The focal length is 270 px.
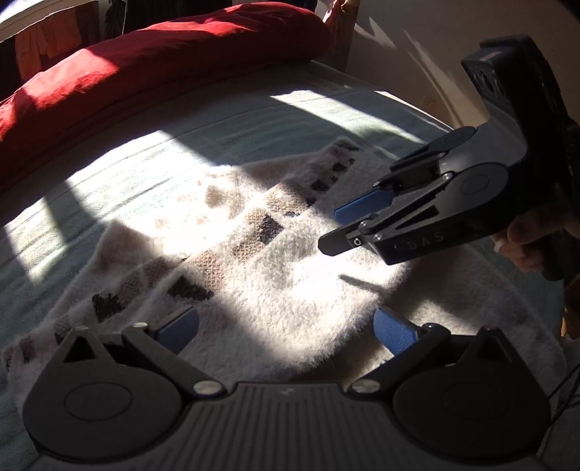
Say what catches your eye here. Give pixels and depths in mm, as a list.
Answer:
- wall (416,54): 1198 mm
- fluffy beige sweater (275,290): 205 mm

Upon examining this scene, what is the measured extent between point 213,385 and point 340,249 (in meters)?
0.16

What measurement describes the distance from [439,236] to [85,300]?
0.27m

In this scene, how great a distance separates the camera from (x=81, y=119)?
1.201ft

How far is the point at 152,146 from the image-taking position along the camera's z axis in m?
0.37

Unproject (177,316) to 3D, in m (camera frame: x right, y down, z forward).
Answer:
(-0.050, 0.033, 0.114)

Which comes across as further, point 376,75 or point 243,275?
point 376,75

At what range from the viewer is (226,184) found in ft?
0.93

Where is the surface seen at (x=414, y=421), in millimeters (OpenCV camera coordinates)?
(28, 39, 45)

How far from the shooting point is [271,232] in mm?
239

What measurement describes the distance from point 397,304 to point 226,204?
19.3cm

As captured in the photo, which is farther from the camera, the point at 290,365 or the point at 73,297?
the point at 73,297

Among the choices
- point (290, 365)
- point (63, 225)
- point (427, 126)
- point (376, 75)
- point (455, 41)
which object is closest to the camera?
point (290, 365)

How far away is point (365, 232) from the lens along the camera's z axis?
6.85 inches

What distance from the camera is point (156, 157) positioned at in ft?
1.15

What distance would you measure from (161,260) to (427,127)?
61.7 cm

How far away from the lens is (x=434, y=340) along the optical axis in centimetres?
7.8

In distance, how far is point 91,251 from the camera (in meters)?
0.25
